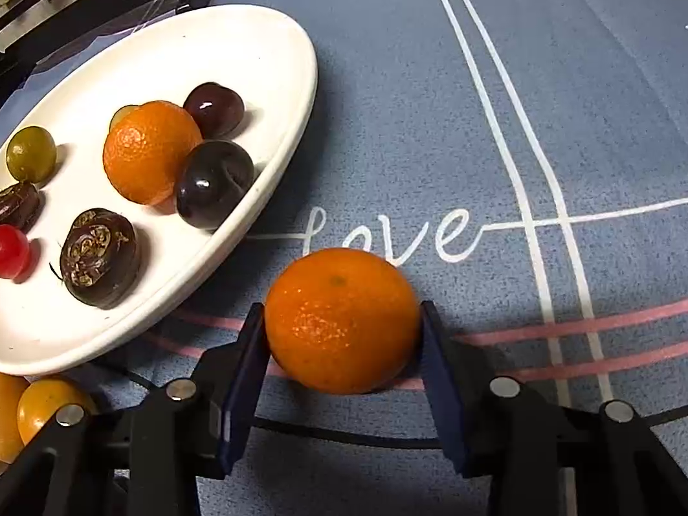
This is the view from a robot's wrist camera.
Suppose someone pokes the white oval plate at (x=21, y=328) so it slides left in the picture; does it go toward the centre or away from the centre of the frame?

away from the centre

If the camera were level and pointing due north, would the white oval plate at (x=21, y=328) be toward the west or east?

west

